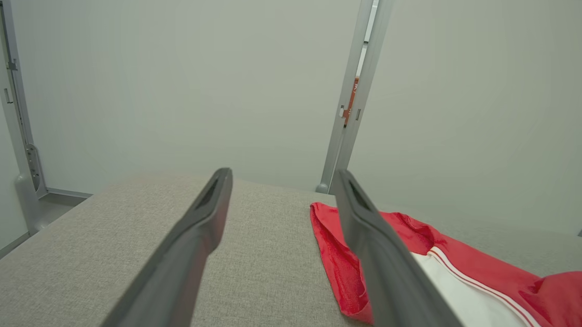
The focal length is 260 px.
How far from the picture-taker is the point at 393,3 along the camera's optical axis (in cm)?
66.1

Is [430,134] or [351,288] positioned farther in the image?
[430,134]

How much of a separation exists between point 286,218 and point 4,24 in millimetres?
934

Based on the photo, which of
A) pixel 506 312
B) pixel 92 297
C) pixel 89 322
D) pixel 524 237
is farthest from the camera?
pixel 524 237

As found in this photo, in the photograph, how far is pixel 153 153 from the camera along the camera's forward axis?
797 millimetres

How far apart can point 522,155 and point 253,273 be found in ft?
3.108

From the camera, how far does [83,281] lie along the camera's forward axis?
0.245 meters

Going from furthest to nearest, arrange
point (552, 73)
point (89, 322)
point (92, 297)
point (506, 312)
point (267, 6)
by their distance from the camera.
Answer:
point (552, 73) > point (267, 6) > point (506, 312) > point (92, 297) > point (89, 322)

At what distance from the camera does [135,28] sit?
0.660 metres

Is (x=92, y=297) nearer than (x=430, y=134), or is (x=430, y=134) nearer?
(x=92, y=297)

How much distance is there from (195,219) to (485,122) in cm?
93.8

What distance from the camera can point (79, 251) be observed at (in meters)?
0.280

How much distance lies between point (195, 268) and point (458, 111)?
0.885 metres

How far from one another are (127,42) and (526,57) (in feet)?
3.645

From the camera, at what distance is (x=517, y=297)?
286 mm

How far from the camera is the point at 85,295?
23.2 centimetres

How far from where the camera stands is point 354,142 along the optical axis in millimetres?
800

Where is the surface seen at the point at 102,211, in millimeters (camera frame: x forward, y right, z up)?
(357, -281, -72)

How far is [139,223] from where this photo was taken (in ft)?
1.110

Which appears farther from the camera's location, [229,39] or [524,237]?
[229,39]

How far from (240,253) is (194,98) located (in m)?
0.568

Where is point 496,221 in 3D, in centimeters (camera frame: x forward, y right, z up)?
(90.9, 71.6, -20.3)

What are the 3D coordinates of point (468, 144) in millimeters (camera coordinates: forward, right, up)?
(804, 543, 59)
